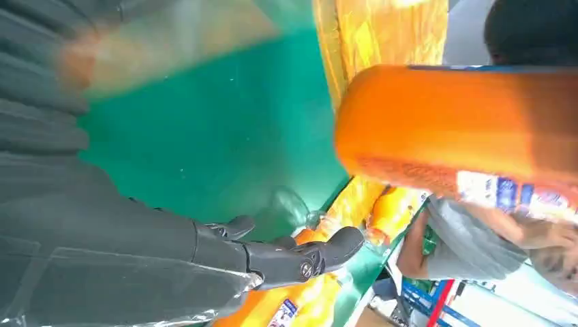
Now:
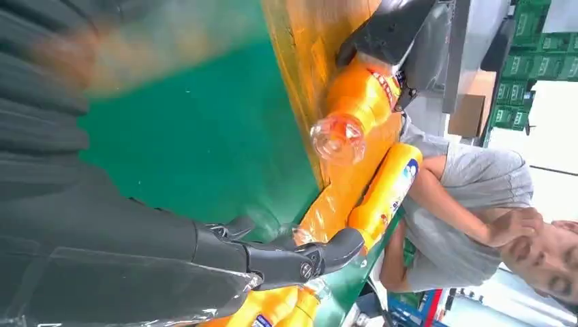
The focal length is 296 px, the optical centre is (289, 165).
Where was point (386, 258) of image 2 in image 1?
[405, 245]
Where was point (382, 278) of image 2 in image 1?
[399, 263]
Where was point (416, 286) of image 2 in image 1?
[434, 275]
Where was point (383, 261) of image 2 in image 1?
[401, 248]
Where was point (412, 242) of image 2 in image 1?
[435, 232]
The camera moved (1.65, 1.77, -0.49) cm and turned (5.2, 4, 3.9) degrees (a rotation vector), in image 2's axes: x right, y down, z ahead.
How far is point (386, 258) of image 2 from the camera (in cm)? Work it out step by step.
In image 1: (405, 245)
Lens distortion: small
Corrected for the turn = (405, 245) rotated by (-5.2, -4, -3.9) degrees = (391, 265)
Disparity in y = 265 - 258 = 7 px, too small to triangulate
Depth ≈ 88.0 cm
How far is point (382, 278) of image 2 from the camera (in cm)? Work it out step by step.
In image 1: (399, 263)
Lens distortion: small
Corrected for the turn = (399, 263) rotated by (-5.2, -4, -3.9) degrees = (387, 284)
Disparity in y = 284 - 278 = 6 px, too small to triangulate
Depth ≈ 89.4 cm
